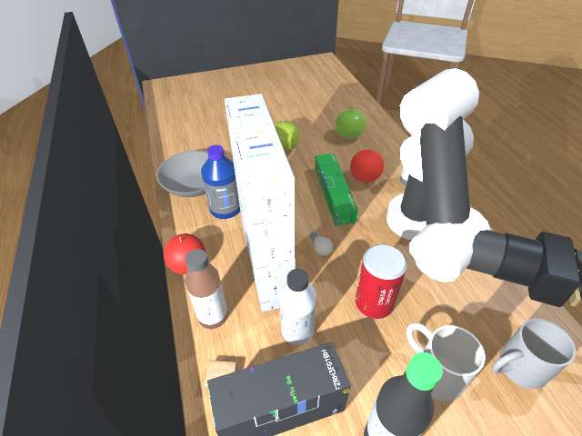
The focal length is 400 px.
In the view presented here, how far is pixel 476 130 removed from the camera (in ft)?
7.97

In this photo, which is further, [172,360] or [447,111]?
[172,360]

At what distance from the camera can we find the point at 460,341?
0.57 m

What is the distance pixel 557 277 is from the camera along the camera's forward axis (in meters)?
0.54

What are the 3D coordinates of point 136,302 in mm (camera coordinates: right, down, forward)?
(-395, 218, 1020)

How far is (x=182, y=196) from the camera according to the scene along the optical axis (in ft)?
2.77

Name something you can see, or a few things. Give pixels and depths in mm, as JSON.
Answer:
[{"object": "bottle", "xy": [220, 183], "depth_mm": 761}, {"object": "mug", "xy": [452, 356], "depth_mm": 602}, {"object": "bulb", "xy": [321, 243], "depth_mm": 739}, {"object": "can", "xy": [380, 281], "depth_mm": 586}]

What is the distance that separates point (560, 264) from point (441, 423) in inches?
10.83

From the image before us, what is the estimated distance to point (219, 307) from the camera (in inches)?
24.67

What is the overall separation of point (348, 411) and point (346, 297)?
7.46 inches

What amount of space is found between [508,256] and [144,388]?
2.576 ft

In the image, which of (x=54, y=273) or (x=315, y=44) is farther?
(x=315, y=44)

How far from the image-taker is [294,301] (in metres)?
0.56

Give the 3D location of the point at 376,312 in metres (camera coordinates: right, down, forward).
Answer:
(0.139, 0.153, 0.646)

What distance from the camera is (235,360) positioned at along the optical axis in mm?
620

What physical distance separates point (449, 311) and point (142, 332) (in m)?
0.73

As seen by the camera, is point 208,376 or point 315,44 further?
point 315,44

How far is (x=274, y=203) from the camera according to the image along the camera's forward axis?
0.50 m
